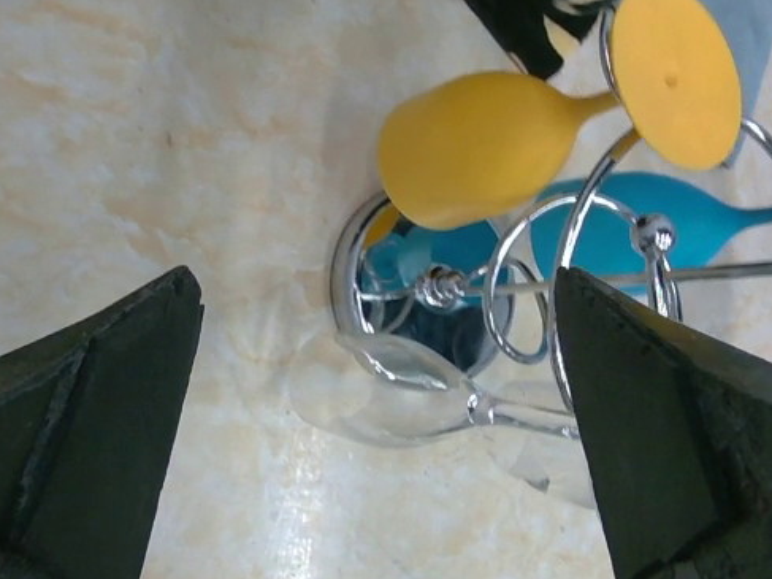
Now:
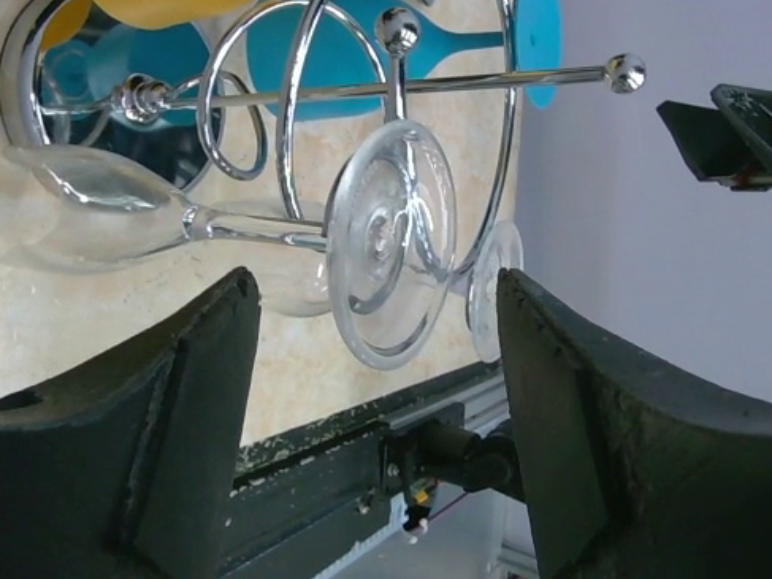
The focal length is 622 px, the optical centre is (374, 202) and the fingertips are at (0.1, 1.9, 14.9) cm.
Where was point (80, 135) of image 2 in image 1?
[390, 319]
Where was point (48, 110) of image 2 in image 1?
[367, 296]
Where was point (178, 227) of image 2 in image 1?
[464, 411]
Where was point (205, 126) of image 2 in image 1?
[490, 314]
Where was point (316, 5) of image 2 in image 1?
[580, 206]
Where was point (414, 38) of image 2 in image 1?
[670, 241]
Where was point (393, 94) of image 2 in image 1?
[653, 295]
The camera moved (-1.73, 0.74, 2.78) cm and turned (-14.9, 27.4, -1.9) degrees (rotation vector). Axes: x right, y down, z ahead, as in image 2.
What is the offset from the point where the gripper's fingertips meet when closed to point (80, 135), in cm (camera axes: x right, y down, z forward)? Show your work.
In image 1: (390, 319)
Lens distortion: small
With the camera's turn undone = (390, 319) rotated by (14.9, -27.4, 1.9) degrees = (71, 152)
Parallax in y = 152 − 135 = 17 px
Pixels from centre = 152 − 202 = -50 px
Depth = (focal length × move down − pixels from centre × move ahead) / parallax = (622 × 0.74 − (-50) × 2.78) / 17 = (460.28 − (-139)) / 17 = 599.28 / 17 = 35.3 cm
Right of the camera ≈ -16.8 cm
Down from the camera ≈ -3.8 cm
From the fingertips = (right, down, depth) − fingertips = (-16.8, -3.8, 35.3) − (0.1, 1.9, 14.9) = (-16.9, -5.7, 20.4) cm
Between the fingers? no
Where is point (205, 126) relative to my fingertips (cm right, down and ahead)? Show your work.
In image 1: (490, 314)
Lens distortion: small, but the shift is too small to rely on once the turn is undone
Estimated depth ≈ 27.3 cm
Right of the camera = (x − centre x) × depth / focal length = (205 − 374) × 27.3 / 622 = -7.4 cm
Down from the camera = (y − centre y) × depth / focal length = (126 − 202) × 27.3 / 622 = -3.3 cm
From the fingertips = (right, down, depth) − fingertips = (-7.4, -3.3, 27.3) − (0.1, 1.9, 14.9) = (-7.5, -5.2, 12.4) cm
Between the fingers? no
